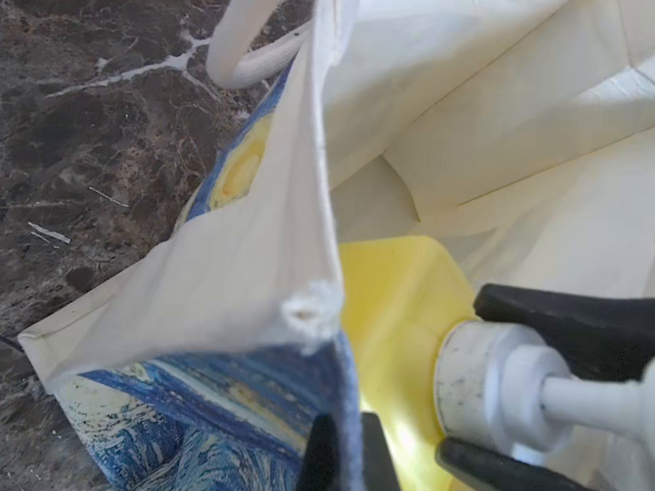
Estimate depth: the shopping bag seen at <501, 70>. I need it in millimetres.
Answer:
Roughly 274 mm
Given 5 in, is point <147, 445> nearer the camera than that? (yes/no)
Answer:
No
